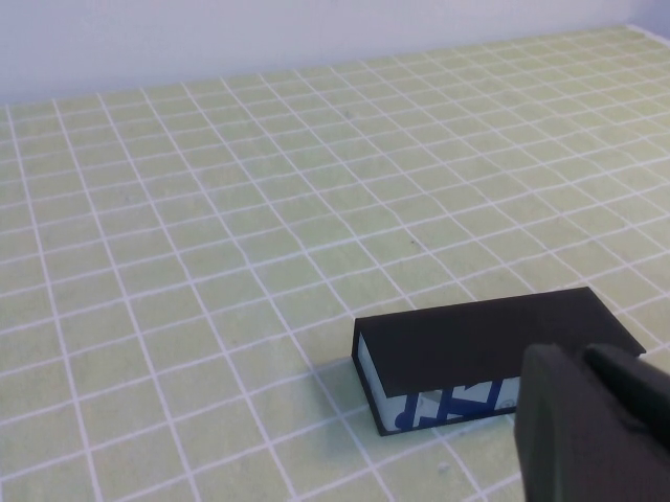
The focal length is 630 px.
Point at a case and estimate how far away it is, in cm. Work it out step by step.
Pixel: (491, 357)
Endpoints: (359, 379), (627, 330)
Size in pixels = sqrt((627 - 359)^2 + (379 - 330)^2) = 272 px
Actual size: about 17.1 cm
Depth = focal length * actual size / size in pixels = 630 * 17.1 / 272 = 39.6 cm
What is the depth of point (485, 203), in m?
0.593
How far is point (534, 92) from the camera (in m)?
0.799
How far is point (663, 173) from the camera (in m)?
0.645
